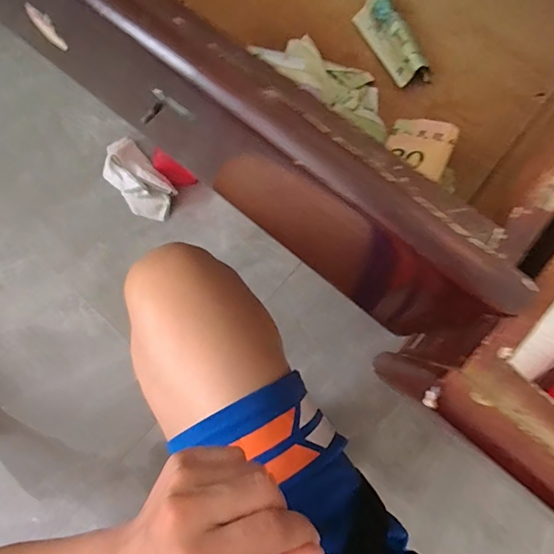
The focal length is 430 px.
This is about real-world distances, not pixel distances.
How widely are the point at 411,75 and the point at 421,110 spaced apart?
0.023 m

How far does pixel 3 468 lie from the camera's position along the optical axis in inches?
27.98

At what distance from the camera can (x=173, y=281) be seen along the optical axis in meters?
0.426

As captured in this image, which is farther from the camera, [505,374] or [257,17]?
[257,17]

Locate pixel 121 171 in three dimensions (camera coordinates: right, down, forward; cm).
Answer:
(-29.3, -19.9, 78.7)

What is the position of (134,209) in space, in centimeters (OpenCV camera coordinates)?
(-27.6, -13.0, 80.9)

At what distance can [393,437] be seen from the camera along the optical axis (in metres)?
0.751

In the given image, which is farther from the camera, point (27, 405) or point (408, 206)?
point (27, 405)

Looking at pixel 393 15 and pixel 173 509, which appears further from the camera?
pixel 393 15

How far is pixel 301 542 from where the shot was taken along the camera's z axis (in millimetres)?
214

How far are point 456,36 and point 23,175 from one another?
0.830m

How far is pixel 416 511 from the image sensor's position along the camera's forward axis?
0.733 metres

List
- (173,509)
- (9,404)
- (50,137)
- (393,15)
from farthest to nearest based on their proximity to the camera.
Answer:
1. (50,137)
2. (9,404)
3. (393,15)
4. (173,509)

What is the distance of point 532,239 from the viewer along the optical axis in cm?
15.6

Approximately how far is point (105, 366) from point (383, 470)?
0.519 m

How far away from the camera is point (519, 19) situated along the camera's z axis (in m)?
0.301

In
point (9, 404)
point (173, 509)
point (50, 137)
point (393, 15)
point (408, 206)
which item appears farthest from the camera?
point (50, 137)

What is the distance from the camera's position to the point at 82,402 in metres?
0.741

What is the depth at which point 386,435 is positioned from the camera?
754mm

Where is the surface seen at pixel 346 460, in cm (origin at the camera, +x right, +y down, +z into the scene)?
(6.7, 17.9, 42.2)

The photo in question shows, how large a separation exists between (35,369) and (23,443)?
0.425ft

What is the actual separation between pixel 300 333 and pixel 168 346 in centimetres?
38.5

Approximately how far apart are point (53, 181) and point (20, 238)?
5.22 inches
